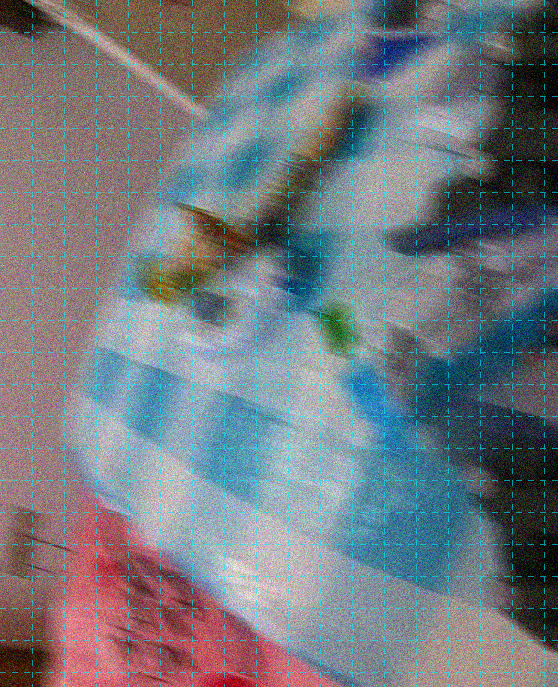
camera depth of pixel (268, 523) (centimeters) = 19.8
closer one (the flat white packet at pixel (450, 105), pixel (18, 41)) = flat white packet at pixel (450, 105)
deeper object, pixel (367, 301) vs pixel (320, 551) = pixel (320, 551)
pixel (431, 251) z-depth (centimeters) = 10.0
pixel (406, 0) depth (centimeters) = 14.3
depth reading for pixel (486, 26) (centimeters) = 20.6
